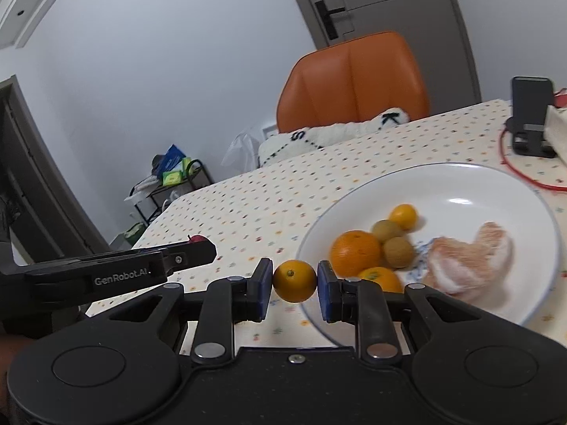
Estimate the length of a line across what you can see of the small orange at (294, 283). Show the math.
True size ≈ 2.0 cm
Endpoints: (294, 259), (294, 303)
Size in pixels = 303 - 259 = 44 px
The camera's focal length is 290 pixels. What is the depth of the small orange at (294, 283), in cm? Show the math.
Distance = focal length · true size / size in pixels = 290 · 2.0 / 44 = 13.2 cm
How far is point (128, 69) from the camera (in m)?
1.693
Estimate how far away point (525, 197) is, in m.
0.184
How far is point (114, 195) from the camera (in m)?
2.308
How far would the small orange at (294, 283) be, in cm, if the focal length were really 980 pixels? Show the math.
Distance = focal length · true size / size in pixels = 980 · 2.0 / 44 = 44.5 cm
